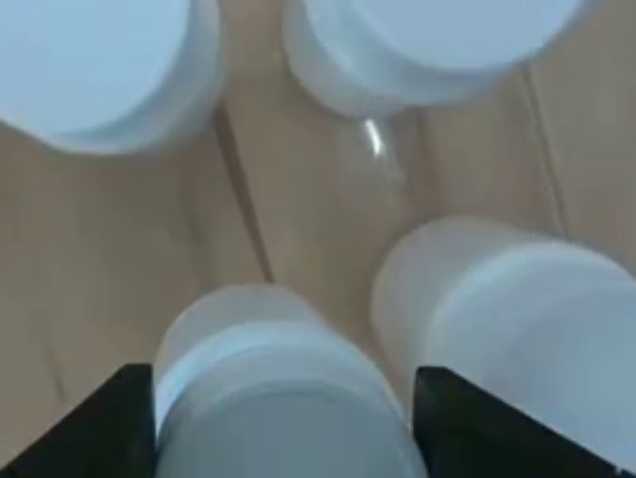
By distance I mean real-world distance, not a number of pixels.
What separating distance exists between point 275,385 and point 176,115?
51 millimetres

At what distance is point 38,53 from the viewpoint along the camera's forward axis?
10.5cm

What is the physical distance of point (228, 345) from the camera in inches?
4.18

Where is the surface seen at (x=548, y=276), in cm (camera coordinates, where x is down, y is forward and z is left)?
(0.6, 12.8, -3.5)

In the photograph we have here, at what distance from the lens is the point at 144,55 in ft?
0.348

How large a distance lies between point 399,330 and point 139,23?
0.083 meters

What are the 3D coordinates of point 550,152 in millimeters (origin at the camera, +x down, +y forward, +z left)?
(-19, 191, -52)

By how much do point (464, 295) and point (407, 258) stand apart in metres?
0.042

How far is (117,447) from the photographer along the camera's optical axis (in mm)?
79

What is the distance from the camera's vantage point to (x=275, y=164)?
18.5 centimetres

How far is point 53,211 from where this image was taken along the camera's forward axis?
0.181 meters

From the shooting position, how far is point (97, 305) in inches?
7.26

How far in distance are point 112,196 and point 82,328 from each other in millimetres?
32

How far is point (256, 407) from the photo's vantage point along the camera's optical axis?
9.4 cm

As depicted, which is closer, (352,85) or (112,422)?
(112,422)

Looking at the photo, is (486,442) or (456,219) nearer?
(486,442)

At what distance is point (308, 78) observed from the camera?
0.169 metres

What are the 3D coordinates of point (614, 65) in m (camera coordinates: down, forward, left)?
(-0.039, 0.190, -0.065)

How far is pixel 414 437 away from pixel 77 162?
111 mm

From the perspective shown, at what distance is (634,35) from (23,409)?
0.542 feet

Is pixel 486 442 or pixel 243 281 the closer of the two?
pixel 486 442
